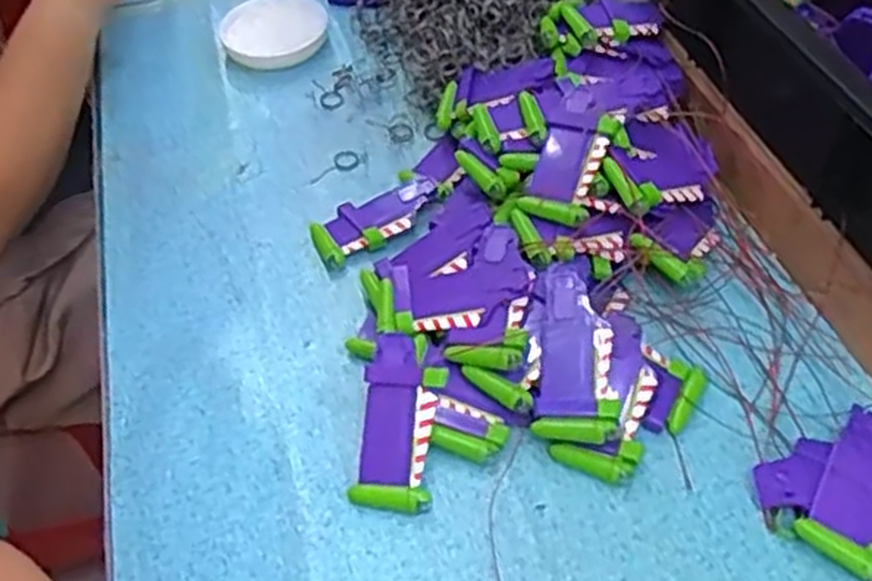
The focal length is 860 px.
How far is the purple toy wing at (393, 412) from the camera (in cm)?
45.9
